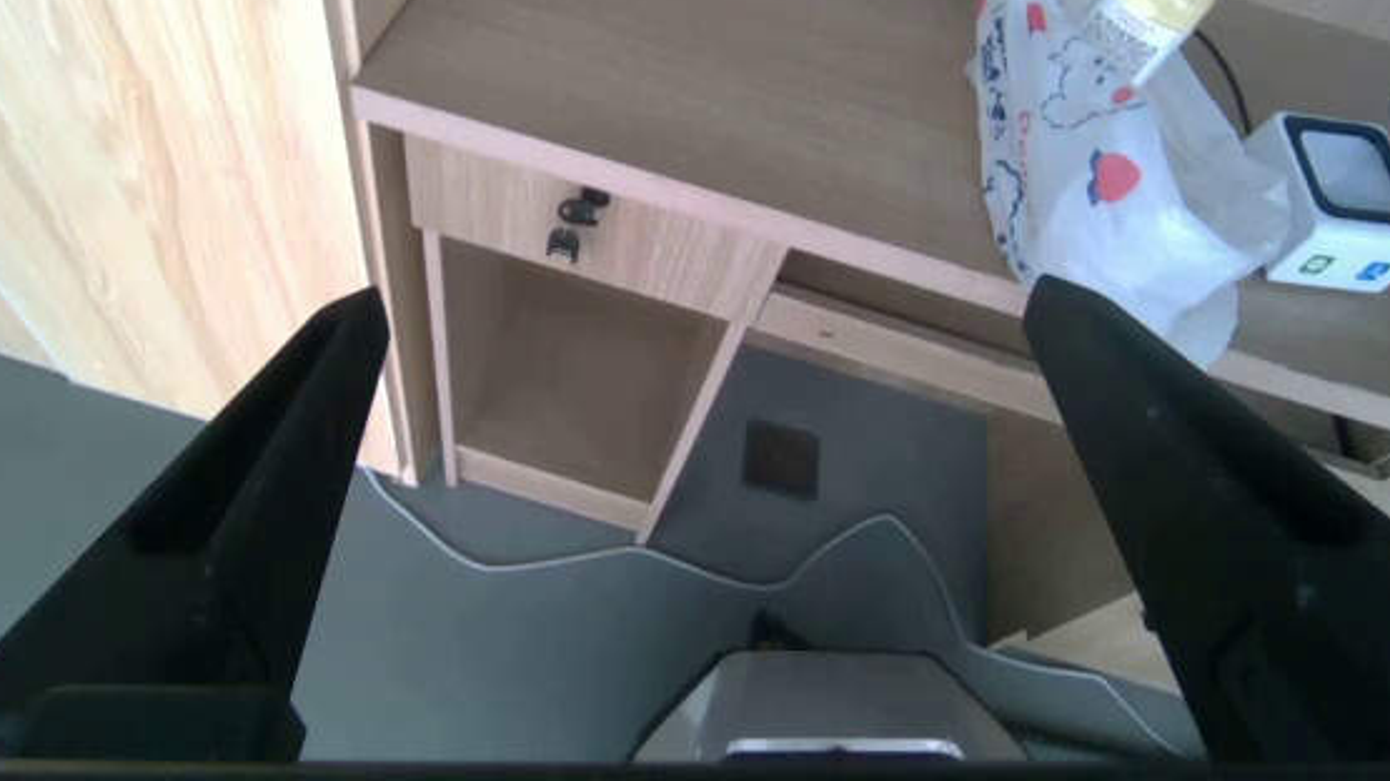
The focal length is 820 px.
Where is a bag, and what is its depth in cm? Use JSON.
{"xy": [1063, 131], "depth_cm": 46.9}
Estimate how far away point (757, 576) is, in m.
1.132
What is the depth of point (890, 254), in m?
0.545
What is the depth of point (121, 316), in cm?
86.7
